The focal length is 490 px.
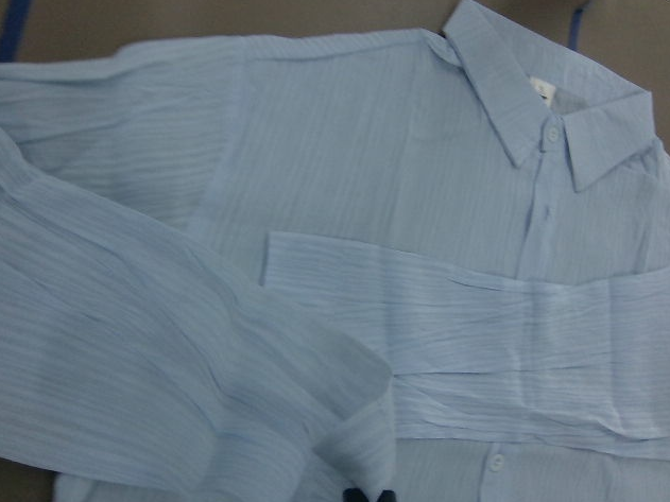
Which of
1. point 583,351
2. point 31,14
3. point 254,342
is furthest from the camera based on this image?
point 583,351

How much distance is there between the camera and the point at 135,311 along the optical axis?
9.67 inches

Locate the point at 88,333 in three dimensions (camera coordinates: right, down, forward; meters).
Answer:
(-0.122, 0.041, 0.244)

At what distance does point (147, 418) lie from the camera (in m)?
0.24

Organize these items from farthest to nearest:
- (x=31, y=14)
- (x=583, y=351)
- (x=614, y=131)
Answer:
1. (x=614, y=131)
2. (x=583, y=351)
3. (x=31, y=14)

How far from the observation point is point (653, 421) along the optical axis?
40.6cm

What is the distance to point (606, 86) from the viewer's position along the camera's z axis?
0.44 meters

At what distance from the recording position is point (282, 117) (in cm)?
32.1

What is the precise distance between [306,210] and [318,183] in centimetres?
2.1

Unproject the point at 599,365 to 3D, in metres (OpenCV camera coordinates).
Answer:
(0.211, 0.092, 0.393)

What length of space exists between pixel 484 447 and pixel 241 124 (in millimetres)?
275

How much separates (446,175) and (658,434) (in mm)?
283

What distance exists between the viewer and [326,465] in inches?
8.52

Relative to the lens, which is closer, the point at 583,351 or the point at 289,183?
the point at 289,183

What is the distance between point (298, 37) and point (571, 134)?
24.1 centimetres

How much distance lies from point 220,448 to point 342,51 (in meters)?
0.26

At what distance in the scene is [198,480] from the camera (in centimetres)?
24.7

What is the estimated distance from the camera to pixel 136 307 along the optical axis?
0.25 meters

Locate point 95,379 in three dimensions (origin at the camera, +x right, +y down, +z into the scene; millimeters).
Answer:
(-118, 63, 243)

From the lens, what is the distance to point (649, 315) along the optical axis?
16.59 inches

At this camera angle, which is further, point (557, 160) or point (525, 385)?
point (557, 160)

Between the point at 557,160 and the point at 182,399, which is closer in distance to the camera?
the point at 182,399

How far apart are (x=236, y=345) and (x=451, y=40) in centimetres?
28.2
